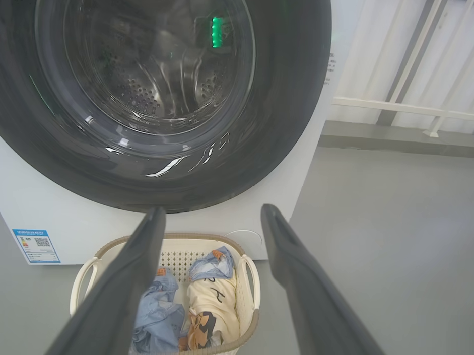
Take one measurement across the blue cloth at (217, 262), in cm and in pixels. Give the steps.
Actual size ≈ 8.8 cm
Edges: (192, 264), (233, 262)
Size in pixels = √((233 - 192)² + (264 - 262)²) = 41 px
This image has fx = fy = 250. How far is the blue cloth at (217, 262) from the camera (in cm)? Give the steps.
Depth = focal length · actual size / size in pixels = 250 · 8.8 / 41 = 53.7 cm
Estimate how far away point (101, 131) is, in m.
0.412
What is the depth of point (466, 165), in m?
1.261
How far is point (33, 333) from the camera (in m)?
0.438
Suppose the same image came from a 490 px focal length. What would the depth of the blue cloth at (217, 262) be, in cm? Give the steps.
Depth = focal length · actual size / size in pixels = 490 · 8.8 / 41 = 105.2 cm
